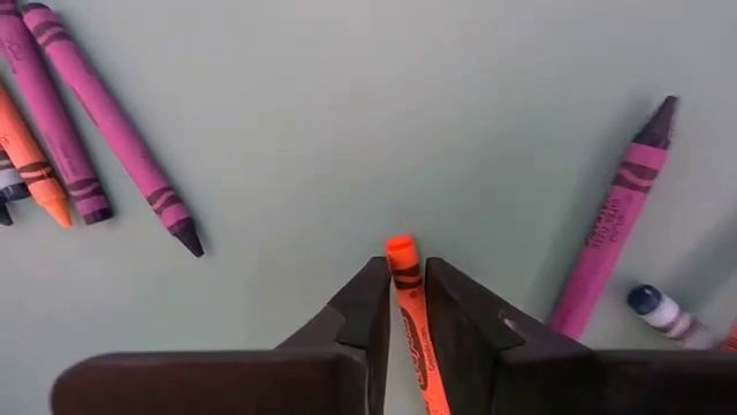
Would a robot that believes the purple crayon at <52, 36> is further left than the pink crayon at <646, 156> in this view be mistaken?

no

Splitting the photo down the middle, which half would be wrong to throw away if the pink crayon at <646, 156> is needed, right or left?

right

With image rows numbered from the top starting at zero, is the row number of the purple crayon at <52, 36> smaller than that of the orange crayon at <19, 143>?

yes

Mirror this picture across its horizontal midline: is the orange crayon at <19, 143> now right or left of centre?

left

